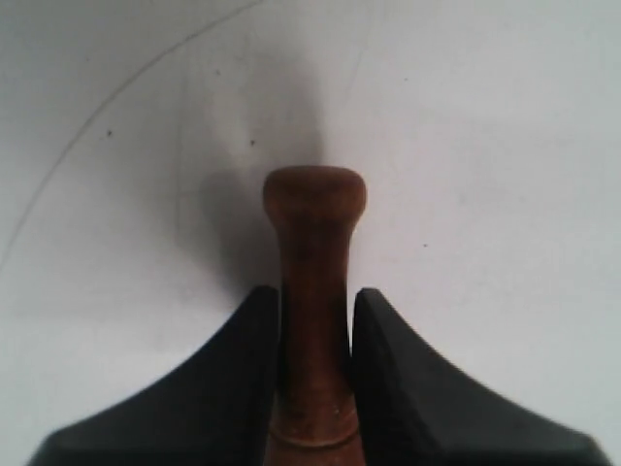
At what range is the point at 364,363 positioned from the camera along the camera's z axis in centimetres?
8.0

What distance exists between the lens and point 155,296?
127 mm

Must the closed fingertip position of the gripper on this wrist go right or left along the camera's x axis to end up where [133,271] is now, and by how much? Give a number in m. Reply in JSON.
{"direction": "left", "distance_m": 0.047}

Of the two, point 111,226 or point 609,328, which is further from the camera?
point 609,328

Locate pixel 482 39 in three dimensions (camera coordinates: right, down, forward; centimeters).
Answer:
(5.0, -5.0, 13.8)

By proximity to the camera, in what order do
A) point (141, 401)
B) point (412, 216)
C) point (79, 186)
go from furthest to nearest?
point (412, 216), point (79, 186), point (141, 401)

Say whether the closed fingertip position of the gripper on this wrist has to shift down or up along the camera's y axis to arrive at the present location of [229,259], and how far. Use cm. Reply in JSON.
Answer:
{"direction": "up", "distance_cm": 2.1}

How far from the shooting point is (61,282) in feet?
0.393

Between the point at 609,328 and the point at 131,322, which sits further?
the point at 609,328

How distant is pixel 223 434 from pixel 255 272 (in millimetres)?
77

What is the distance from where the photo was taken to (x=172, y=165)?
12.1cm

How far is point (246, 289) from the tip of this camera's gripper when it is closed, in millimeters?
26

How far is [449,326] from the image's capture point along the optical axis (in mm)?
155

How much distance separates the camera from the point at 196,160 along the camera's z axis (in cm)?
12.3

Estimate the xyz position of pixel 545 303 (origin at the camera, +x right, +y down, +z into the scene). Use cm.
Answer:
(8.0, 3.0, 16.4)

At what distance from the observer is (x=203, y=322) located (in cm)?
13.2

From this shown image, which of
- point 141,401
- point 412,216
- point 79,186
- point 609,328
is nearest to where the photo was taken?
point 141,401

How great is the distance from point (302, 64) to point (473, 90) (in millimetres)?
52

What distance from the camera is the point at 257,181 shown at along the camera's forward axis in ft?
0.420

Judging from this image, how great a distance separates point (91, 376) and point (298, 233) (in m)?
0.069

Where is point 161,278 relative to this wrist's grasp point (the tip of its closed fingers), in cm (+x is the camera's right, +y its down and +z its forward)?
(-4.0, -1.7, 0.6)

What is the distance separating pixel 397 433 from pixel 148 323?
0.088 m

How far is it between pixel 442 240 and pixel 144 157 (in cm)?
9.0

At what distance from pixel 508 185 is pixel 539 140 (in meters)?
0.017

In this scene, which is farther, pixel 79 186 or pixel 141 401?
pixel 79 186

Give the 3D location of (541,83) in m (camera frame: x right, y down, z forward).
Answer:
(0.070, -0.039, 0.146)

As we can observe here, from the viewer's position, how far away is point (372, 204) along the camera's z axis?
13.9 cm
